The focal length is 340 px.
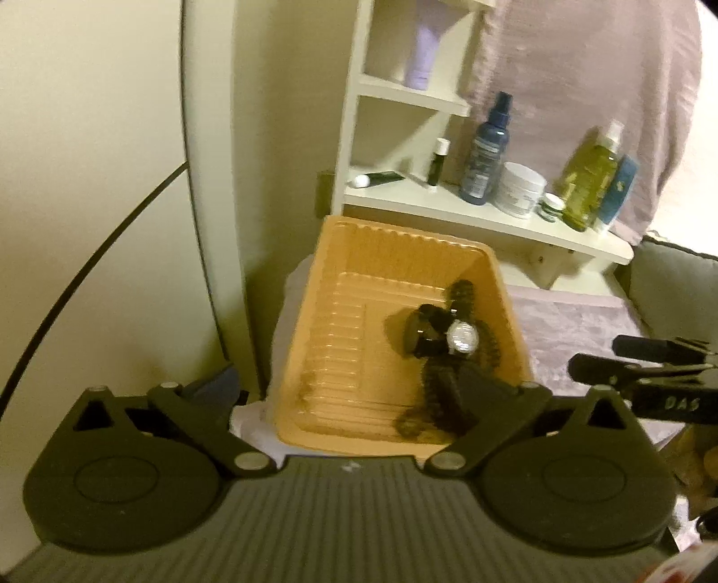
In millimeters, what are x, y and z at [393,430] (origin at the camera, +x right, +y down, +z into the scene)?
(36, 133, 282)

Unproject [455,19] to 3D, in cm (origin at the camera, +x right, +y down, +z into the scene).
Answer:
(12.5, -32.5, 30.2)

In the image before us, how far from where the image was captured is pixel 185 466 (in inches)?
2.06

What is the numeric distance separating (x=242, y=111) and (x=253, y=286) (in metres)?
0.341

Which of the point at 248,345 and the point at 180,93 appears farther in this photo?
the point at 248,345

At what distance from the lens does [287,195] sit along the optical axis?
0.504 m

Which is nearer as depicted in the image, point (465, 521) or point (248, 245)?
point (465, 521)

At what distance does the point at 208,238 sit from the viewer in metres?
0.495

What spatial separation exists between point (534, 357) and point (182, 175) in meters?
0.510

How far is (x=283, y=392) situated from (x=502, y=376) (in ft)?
0.671

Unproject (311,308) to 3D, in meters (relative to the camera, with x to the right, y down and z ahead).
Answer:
(-0.037, 0.021, 0.288)

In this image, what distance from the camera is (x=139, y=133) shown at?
276 millimetres

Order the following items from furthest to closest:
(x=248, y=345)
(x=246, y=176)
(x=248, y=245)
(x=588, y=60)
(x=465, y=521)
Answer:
(x=248, y=345) > (x=248, y=245) > (x=246, y=176) > (x=588, y=60) > (x=465, y=521)

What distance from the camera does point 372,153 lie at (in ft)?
1.446

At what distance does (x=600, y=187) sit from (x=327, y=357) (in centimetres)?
44.4

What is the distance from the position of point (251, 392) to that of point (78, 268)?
702 mm

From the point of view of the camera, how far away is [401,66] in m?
0.340

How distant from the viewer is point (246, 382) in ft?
2.683

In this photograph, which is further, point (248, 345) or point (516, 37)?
point (248, 345)

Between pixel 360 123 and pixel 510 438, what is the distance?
42.7 cm

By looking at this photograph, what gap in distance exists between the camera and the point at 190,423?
0.224 ft

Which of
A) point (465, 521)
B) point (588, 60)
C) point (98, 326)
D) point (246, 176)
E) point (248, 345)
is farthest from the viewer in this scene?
point (248, 345)

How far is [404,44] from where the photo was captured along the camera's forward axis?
318 mm
